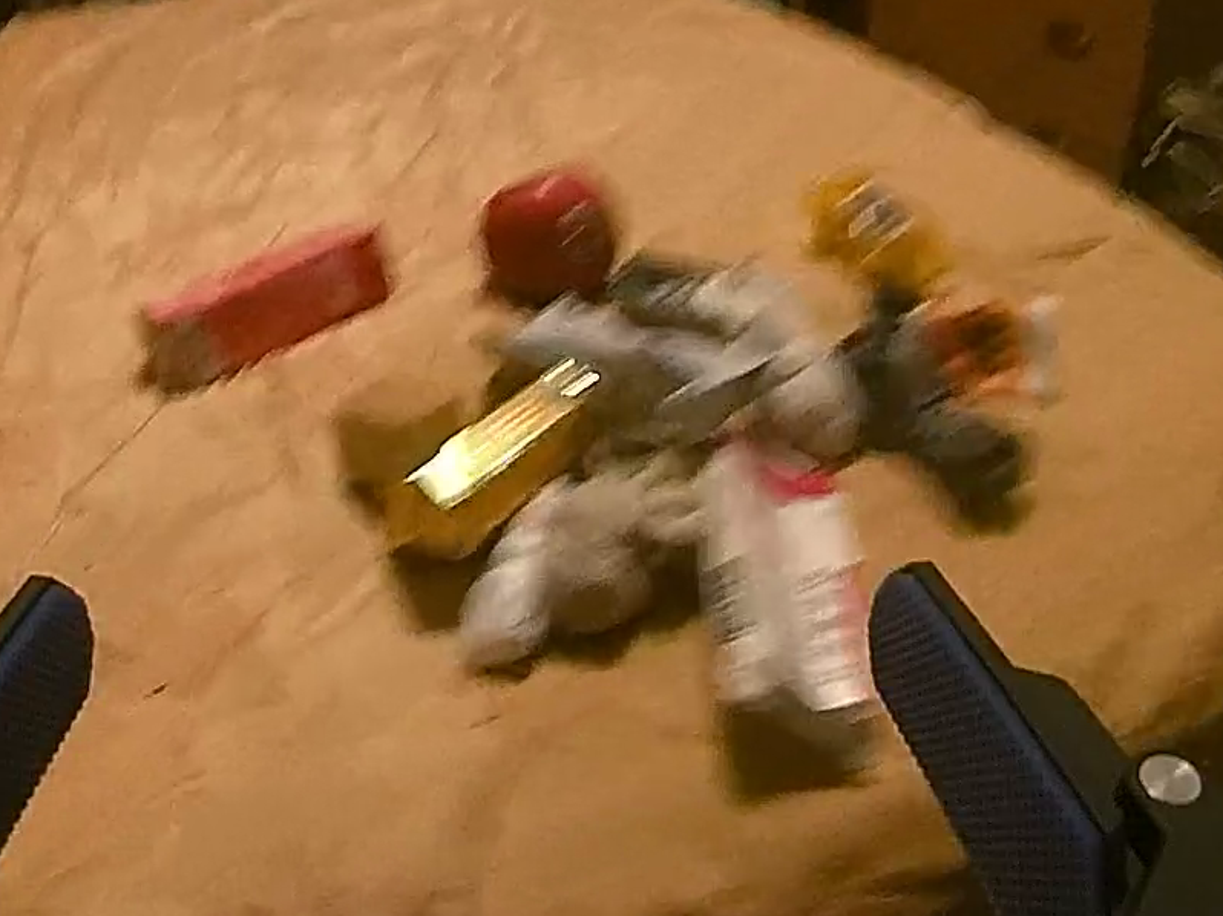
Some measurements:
[request] If the gold carton at column 532, row 437 were picked up and set down at the red carton at column 310, row 285, which way would it have moved across the image: left or right?
[reply] left
[request] Is the red carton at column 310, row 285 thinner than 7.7 cm in width? Return a boolean.
[reply] true
[request] Horizontal position check: is the red ball right or left of the red carton at column 310, row 285 in the image?
[reply] right
[request] Which way does the gold carton at column 532, row 437 have to go in the picture to reach the red carton at column 310, row 285? Up or down?
[reply] up
[request] Given the red ball, is the gold carton at column 532, row 437 down or up from it in the picture?
[reply] down
